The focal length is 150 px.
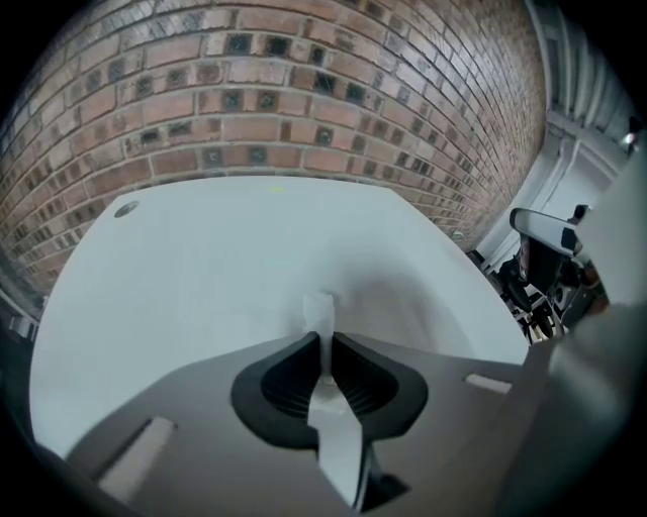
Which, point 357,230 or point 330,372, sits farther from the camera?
point 357,230

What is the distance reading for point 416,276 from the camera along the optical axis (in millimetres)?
210

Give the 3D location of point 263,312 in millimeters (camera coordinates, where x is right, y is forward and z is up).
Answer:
(-54, 131, -50)

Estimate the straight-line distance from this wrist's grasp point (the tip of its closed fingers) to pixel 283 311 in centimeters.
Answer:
5.2

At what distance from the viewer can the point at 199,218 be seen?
19.0 cm

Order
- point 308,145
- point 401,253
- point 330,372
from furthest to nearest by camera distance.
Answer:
point 308,145, point 401,253, point 330,372

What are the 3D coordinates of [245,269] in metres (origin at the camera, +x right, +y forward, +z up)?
(-0.085, 0.156, -0.012)

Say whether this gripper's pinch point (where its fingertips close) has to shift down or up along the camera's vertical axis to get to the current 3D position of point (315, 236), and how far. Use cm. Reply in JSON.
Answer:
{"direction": "up", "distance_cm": 8.4}

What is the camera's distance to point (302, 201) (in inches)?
11.07

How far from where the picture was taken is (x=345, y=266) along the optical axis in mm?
194

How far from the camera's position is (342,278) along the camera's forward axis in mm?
179

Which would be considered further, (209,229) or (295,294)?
(209,229)

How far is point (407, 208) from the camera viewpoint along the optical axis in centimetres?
39.4

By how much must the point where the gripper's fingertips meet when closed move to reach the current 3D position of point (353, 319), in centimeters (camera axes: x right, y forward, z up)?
(2.3, 3.7, -0.9)

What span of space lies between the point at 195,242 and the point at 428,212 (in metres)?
0.929

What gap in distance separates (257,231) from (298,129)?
0.270 metres

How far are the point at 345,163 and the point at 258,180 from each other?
23.9 centimetres

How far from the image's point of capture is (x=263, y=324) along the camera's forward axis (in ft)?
0.404

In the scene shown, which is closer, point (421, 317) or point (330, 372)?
point (330, 372)

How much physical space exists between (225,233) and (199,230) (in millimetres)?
41

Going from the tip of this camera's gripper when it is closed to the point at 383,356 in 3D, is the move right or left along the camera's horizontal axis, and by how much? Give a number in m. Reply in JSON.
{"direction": "right", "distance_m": 0.023}

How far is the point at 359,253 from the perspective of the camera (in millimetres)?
216

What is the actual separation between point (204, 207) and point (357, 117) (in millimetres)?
396

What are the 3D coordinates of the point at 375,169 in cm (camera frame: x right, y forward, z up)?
(16.6, 42.7, 28.1)

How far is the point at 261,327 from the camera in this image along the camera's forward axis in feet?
0.397

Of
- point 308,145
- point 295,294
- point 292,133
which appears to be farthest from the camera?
point 308,145

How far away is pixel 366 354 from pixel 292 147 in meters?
0.404
